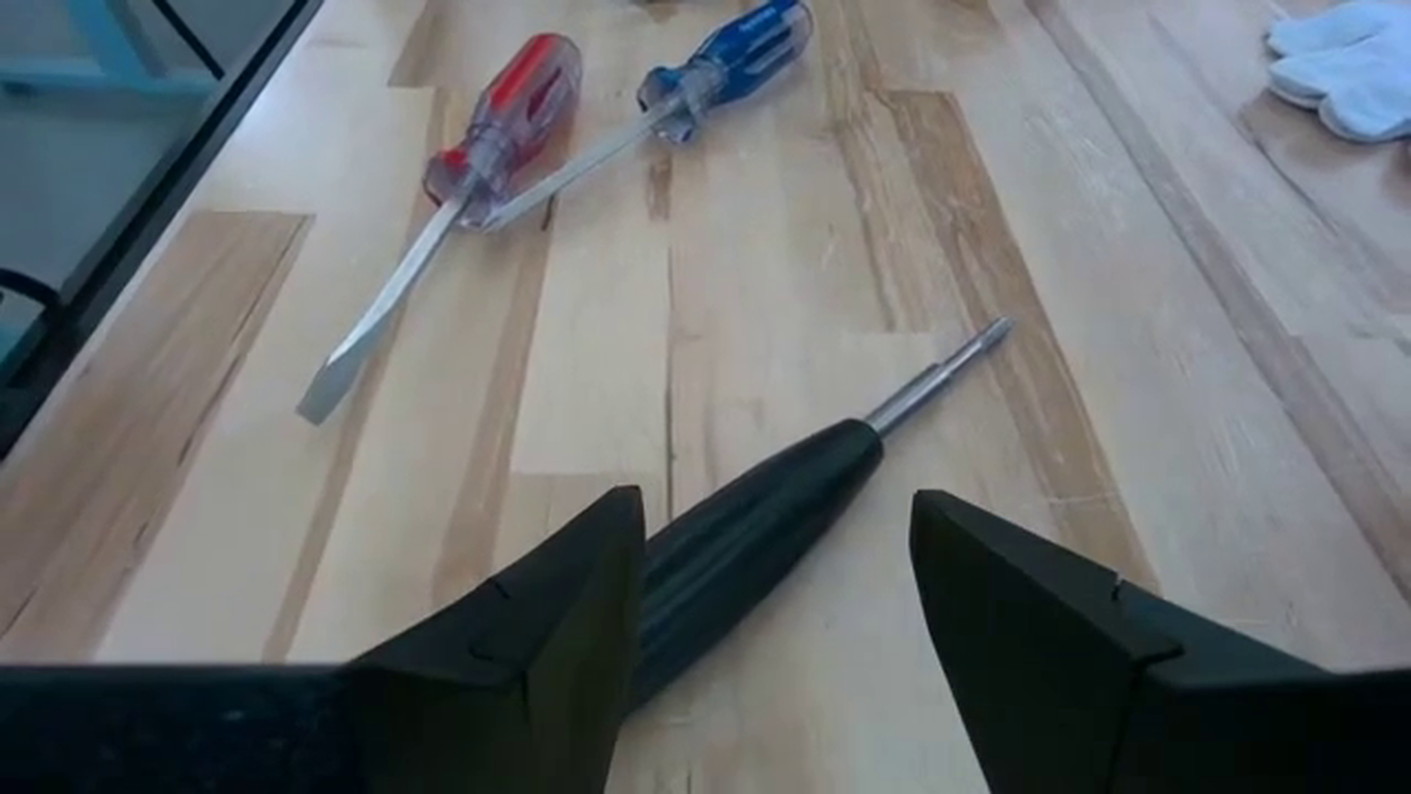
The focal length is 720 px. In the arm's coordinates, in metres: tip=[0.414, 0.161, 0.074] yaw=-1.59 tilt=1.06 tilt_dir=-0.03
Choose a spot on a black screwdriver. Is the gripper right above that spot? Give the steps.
Black screwdriver: at (759, 519)
Where the gripper would land: (751, 691)
Gap right in the picture ~ 0.001 m
Gap up in the picture ~ 0.033 m
Picture right, in the arm's axes = (cos(yaw), sin(yaw)) = (cos(-1.59), sin(-1.59)) = (-0.019, -1.000)
Picture up, in the arm's axes = (-sin(yaw), cos(yaw)) = (1.000, -0.019)
Move = gap right * picture right + gap up * picture up = 0.001 * (-0.019, -1.000) + 0.033 * (1.000, -0.019) = (0.033, -0.002) m
Goal = tip + move = (0.414, 0.161) + (0.033, -0.002) = (0.447, 0.159) m
Length of the move = sqrt(0.033**2 + (-0.002)**2) = 0.033 m
Lined up (within 0.02 m)? 0.033 >= 0.02, so no
